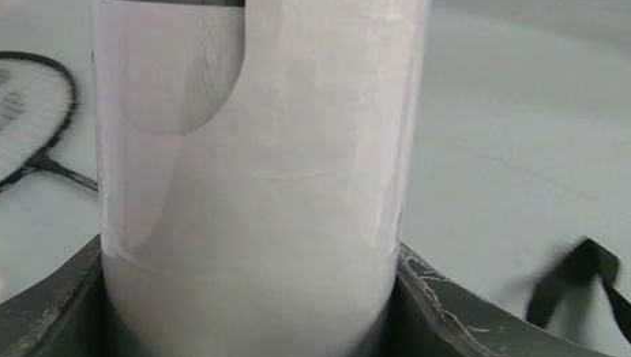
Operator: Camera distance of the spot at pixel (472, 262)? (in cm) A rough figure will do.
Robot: 33 centimetres
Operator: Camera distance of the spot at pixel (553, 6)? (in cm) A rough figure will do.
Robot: 48 centimetres
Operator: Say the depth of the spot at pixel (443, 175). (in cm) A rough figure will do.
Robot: 38 centimetres
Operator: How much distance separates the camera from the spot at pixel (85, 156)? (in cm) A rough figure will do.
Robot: 44 centimetres
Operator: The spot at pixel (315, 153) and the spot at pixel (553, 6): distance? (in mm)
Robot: 455 millimetres
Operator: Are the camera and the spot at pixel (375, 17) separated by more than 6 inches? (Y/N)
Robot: N
